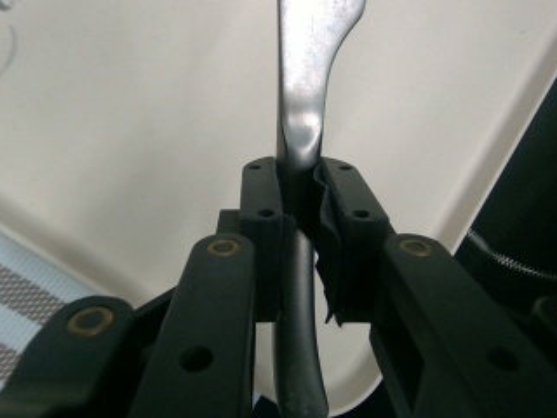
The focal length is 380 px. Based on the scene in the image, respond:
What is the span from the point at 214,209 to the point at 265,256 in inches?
3.09

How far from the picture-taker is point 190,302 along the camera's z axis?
0.062m

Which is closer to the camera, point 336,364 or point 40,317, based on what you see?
point 40,317

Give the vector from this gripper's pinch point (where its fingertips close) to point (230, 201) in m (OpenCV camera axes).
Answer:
(-0.023, 0.001, 0.053)

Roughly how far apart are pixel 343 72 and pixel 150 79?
9.0cm

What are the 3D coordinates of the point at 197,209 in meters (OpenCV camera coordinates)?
(-0.033, 0.000, 0.155)

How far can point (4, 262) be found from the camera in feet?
0.430

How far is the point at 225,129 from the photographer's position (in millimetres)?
159

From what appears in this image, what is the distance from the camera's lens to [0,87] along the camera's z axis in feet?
0.416

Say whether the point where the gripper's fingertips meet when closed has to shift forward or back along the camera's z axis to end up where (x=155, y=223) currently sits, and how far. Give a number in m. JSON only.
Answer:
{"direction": "forward", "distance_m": 0.041}

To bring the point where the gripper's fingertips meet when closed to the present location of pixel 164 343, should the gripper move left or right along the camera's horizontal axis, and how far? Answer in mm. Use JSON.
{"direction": "left", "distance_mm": 19}

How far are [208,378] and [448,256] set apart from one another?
51mm

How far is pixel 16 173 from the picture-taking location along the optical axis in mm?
129

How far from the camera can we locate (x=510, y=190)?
0.225 m

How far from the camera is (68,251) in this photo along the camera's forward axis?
0.443 ft

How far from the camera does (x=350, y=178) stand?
100 millimetres

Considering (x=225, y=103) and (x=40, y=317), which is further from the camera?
(x=225, y=103)

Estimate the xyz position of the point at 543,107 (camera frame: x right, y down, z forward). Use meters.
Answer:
(0.163, -0.063, 0.234)

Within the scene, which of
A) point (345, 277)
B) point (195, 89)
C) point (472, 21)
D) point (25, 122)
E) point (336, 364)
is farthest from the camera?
point (472, 21)

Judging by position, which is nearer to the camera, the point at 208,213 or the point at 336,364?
the point at 208,213

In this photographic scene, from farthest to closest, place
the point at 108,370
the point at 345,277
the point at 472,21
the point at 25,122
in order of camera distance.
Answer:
1. the point at 472,21
2. the point at 25,122
3. the point at 345,277
4. the point at 108,370

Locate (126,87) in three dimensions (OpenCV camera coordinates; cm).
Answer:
(-5.8, -4.6, 14.3)

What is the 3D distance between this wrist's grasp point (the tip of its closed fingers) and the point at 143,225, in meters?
0.068

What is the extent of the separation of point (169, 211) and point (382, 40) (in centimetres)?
13.4

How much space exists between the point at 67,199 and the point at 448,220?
7.10 inches

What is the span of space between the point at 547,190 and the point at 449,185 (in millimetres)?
76

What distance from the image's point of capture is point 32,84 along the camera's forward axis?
0.429ft
